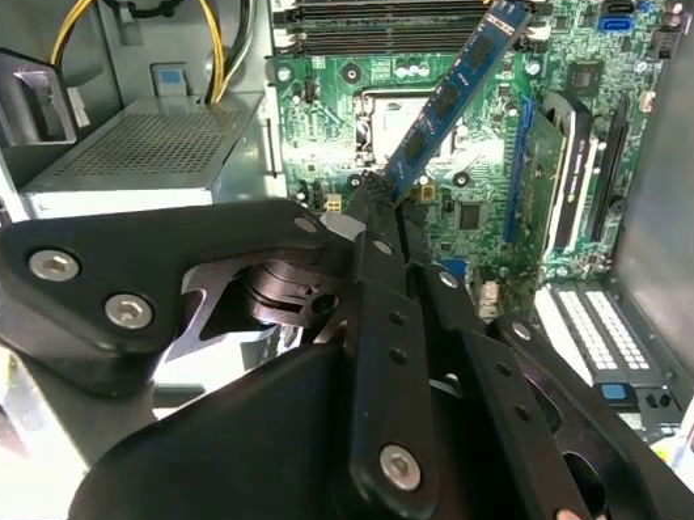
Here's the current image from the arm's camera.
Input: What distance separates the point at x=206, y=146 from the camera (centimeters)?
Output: Approx. 26.2 cm.
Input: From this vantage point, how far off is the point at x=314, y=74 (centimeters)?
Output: Approx. 32.6 cm.
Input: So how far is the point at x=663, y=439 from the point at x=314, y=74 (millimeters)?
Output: Approx. 292 mm.
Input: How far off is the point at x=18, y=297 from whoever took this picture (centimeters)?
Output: Approx. 6.6 cm.
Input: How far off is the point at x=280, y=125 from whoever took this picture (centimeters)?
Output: Approx. 34.6 cm.
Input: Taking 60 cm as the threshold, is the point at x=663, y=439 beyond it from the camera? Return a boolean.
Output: False
